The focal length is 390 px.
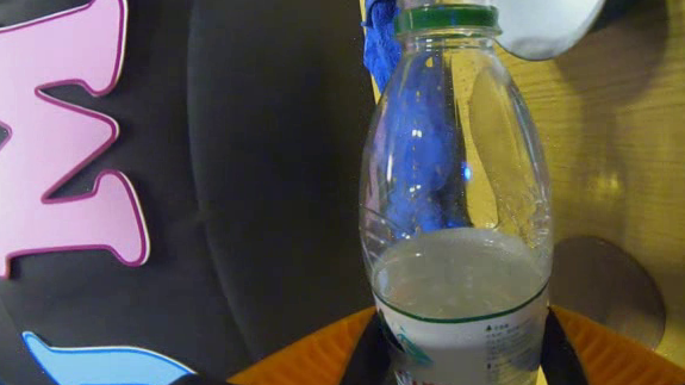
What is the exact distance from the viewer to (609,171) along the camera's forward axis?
0.15 m

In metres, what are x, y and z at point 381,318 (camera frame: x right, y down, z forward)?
(0.010, 0.046, 0.119)

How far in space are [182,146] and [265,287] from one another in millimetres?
217

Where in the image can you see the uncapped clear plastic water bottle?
(460, 230)

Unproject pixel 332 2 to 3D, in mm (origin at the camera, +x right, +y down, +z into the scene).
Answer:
(-30, -299, 493)

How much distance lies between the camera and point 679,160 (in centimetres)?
11.0

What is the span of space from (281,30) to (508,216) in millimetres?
471

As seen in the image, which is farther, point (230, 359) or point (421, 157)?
point (230, 359)

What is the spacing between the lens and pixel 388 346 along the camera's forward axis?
0.12 metres

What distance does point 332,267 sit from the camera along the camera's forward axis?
51.5 centimetres

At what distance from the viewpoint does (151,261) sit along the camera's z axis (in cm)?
42.2

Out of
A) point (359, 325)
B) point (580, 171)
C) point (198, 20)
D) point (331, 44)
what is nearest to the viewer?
point (359, 325)

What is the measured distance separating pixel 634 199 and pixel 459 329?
11.7 cm

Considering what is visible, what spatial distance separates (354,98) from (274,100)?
0.11 m

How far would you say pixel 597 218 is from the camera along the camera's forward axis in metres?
0.17

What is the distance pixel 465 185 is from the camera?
0.09 meters

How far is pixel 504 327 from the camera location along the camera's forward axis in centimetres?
9.7

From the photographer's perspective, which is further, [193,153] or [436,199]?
[193,153]
